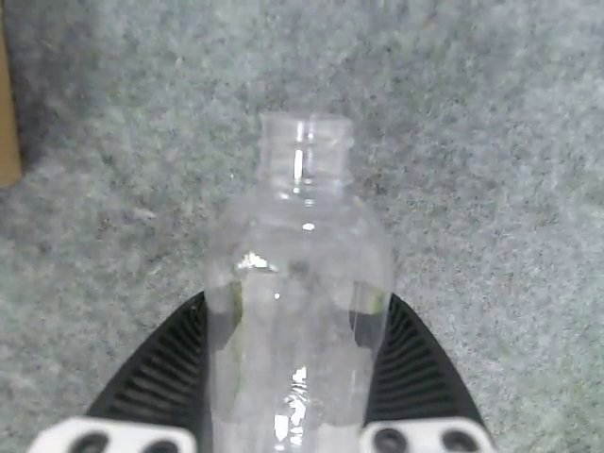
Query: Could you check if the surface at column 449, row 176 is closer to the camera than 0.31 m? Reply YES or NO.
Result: YES
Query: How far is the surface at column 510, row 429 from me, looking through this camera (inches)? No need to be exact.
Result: 8 in
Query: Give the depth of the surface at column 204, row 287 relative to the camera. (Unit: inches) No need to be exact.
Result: 6 in
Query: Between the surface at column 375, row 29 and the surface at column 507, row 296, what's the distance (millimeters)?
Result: 123 mm
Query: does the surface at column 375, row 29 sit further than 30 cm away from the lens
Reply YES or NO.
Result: NO
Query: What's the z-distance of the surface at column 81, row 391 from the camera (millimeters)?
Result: 161 mm
